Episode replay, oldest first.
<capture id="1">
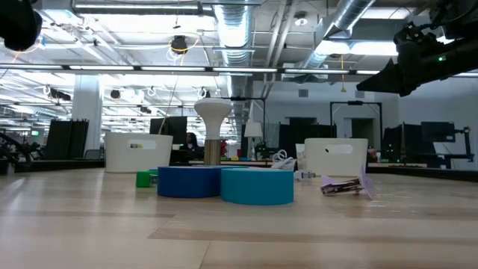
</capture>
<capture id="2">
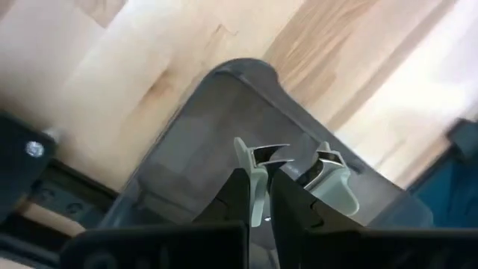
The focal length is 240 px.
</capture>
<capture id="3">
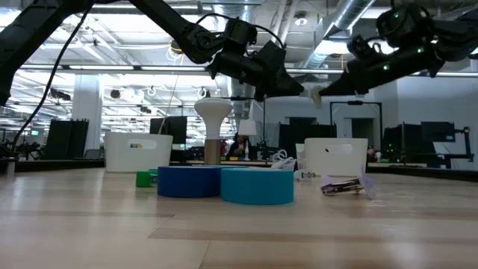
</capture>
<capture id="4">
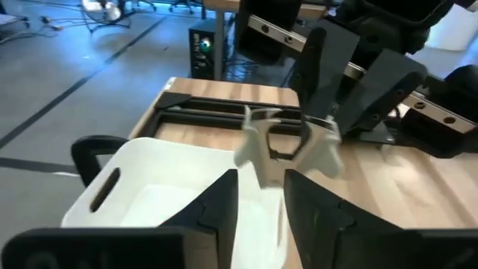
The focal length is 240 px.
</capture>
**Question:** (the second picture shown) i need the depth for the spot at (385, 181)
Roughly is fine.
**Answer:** Approximately 262 millimeters.

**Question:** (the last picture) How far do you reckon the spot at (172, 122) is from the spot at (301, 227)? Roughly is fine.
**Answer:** Approximately 399 millimeters.

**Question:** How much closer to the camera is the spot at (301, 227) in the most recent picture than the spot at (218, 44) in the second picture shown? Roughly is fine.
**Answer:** 91 millimeters.

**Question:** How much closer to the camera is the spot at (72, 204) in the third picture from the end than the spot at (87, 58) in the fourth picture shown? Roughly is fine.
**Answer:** 2296 millimeters.

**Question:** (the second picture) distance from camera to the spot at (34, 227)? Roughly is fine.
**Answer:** Approximately 174 millimeters.

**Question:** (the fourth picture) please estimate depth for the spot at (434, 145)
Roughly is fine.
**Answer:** Approximately 173 millimeters.

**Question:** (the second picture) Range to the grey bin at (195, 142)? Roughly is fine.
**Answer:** Approximately 197 millimeters.

